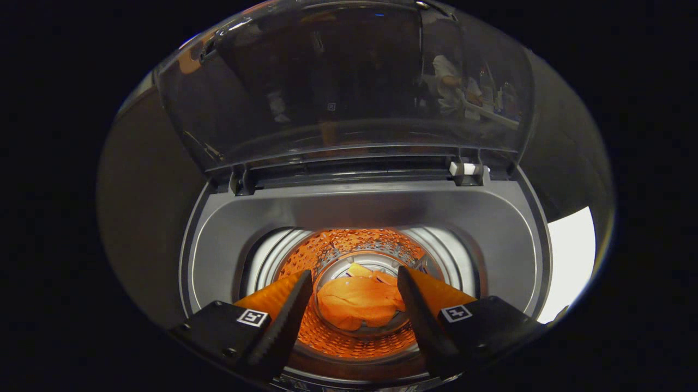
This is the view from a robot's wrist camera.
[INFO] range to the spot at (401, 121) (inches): 6.6
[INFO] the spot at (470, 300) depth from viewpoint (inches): 3.0
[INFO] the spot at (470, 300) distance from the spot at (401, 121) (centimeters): 19.9
